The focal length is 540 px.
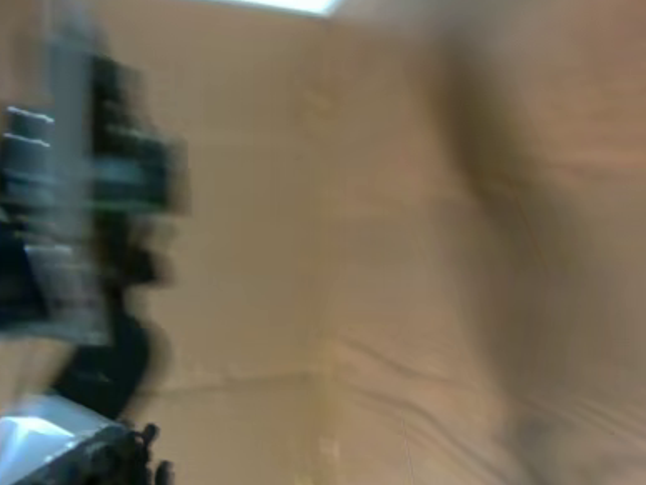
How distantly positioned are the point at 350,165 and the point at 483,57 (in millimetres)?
343

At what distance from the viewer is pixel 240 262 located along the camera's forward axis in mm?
877

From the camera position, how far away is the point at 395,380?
66.3 cm

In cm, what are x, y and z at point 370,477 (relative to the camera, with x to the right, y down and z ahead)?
(6.8, 32.9, 74.6)

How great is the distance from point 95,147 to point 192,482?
69.5cm

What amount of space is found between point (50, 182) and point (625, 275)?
1.111ft

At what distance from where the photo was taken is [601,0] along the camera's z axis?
0.341 m

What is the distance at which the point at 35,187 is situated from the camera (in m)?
0.304

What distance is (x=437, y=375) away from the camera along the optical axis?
0.562 metres

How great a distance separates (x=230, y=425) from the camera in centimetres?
86.9

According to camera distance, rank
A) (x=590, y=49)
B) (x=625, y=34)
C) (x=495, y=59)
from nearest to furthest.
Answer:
(x=625, y=34) → (x=590, y=49) → (x=495, y=59)

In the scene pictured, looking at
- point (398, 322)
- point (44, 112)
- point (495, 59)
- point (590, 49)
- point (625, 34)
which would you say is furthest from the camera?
point (398, 322)

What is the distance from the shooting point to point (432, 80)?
0.563 meters

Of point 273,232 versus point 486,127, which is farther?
point 273,232

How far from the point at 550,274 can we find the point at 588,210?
0.061 m

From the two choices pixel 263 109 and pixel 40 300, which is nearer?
pixel 40 300

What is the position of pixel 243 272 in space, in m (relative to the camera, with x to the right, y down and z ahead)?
(-0.121, 0.048, 0.878)

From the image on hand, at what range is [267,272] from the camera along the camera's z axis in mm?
889

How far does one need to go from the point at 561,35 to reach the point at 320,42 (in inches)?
23.32

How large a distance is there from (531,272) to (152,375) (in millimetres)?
285

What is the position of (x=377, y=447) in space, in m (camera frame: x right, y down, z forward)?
(0.074, 0.276, 0.719)

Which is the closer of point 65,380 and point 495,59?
point 65,380

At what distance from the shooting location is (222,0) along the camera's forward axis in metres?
0.883
